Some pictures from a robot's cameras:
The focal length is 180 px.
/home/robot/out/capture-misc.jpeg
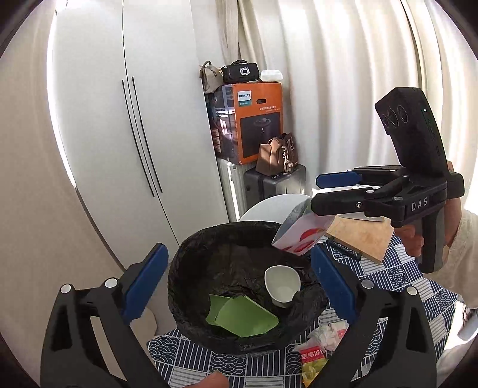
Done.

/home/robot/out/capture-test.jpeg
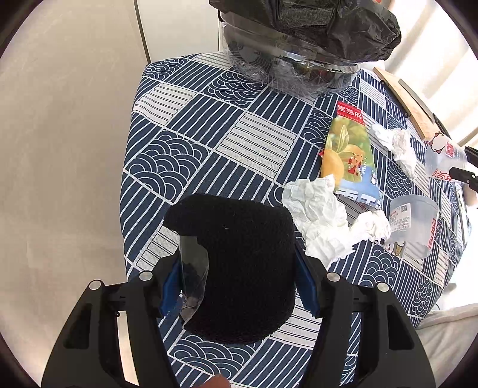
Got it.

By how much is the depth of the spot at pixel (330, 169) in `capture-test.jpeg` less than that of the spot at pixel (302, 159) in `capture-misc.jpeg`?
43 inches
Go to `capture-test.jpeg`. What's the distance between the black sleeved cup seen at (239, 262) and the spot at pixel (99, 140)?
21 inches
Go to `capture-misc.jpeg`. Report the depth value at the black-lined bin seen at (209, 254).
14 inches
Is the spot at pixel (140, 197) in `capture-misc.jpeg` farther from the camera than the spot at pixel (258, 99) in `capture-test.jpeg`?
yes
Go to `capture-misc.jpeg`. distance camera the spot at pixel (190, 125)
45 inches
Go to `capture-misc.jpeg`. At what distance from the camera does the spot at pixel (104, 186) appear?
36 inches
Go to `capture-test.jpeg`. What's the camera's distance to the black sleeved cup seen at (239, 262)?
3 inches
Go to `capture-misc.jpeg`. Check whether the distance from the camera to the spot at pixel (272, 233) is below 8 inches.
no
